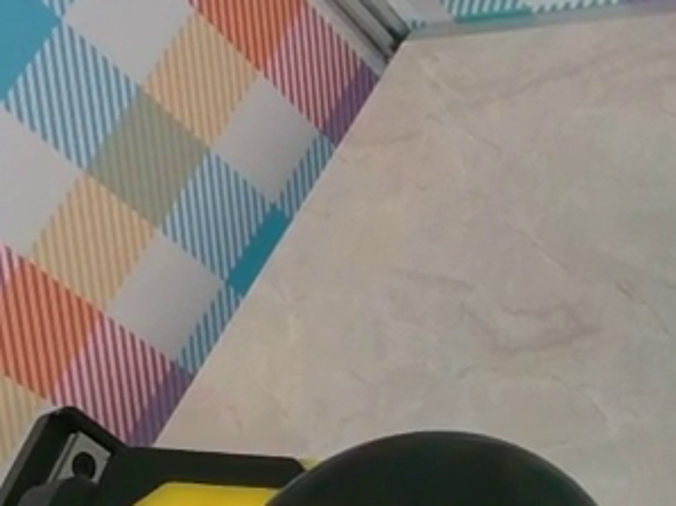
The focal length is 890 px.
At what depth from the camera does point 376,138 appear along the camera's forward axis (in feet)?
2.513

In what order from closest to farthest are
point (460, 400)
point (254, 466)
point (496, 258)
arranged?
point (254, 466) < point (460, 400) < point (496, 258)

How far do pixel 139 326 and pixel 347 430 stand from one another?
257mm

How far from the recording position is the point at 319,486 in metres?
0.111

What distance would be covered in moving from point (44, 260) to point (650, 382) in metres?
0.461

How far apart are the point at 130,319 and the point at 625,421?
1.425ft

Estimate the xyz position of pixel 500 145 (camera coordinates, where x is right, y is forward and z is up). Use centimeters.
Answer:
(11.5, 66.0, 7.7)

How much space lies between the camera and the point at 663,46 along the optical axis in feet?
2.019

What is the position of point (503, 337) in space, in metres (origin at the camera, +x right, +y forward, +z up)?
(0.098, 0.554, -0.051)

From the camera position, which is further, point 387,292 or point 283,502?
point 387,292

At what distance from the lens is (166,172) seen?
0.765m

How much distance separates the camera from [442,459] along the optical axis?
106mm

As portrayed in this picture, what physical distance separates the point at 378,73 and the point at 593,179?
0.363 meters

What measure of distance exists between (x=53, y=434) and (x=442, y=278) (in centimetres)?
46.1

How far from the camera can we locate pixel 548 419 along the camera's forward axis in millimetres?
502

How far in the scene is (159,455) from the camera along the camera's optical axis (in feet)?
0.486

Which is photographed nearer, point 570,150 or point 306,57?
point 570,150

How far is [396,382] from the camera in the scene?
588 mm

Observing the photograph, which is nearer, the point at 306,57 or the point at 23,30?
the point at 23,30

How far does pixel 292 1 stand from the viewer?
829 millimetres

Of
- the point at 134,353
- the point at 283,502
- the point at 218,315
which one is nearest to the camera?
the point at 283,502

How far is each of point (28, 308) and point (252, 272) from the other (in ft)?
0.722

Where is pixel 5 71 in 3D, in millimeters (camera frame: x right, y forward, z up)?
(-258, 665, 142)
